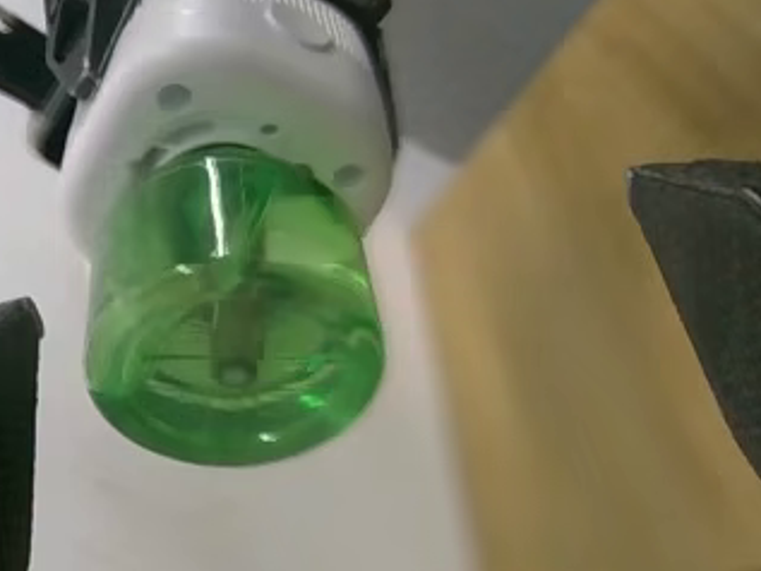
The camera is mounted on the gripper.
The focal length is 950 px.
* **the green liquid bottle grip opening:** 0.042 meters.
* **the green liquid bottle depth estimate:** 0.135 meters.
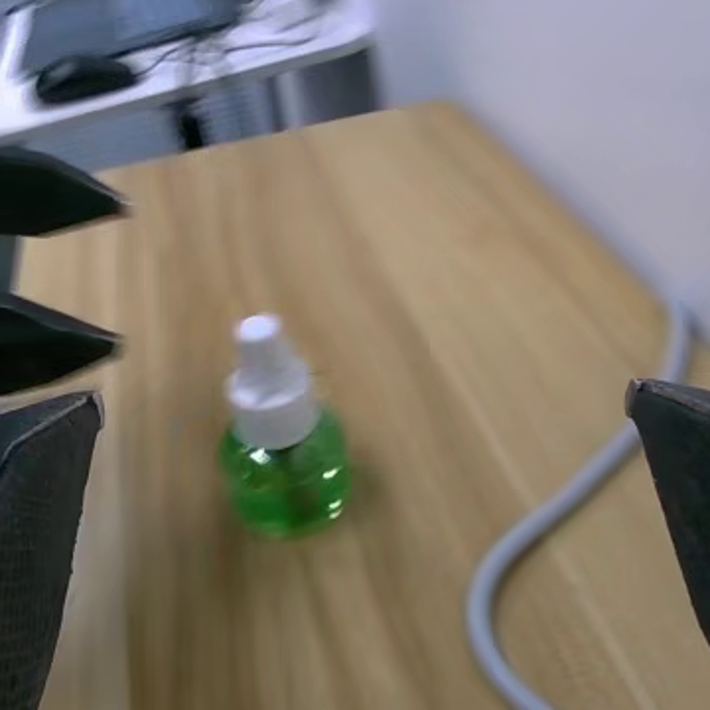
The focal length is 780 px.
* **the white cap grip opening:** 0.026 meters.
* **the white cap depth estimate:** 0.236 meters.
